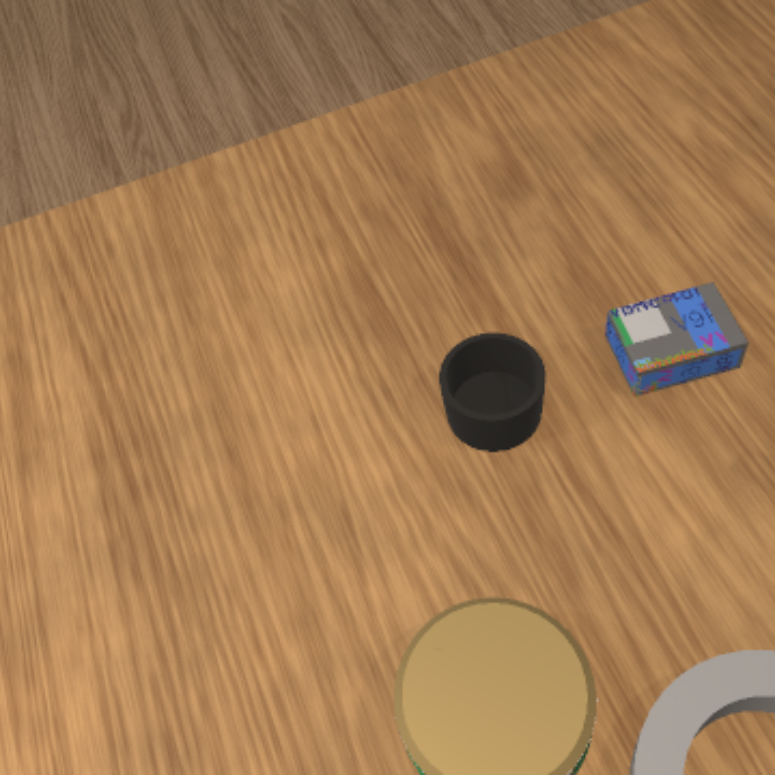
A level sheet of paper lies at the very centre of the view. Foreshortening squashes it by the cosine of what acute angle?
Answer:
35 degrees
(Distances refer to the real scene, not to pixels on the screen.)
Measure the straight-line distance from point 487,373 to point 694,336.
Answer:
11.1 cm
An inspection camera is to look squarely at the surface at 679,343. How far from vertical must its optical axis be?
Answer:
0 degrees
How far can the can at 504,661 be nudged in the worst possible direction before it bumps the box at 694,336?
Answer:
14.0 cm
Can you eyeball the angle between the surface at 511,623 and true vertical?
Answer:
90 degrees
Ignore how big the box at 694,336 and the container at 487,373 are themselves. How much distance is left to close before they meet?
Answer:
4.7 cm
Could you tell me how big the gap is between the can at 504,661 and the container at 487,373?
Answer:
9.1 cm
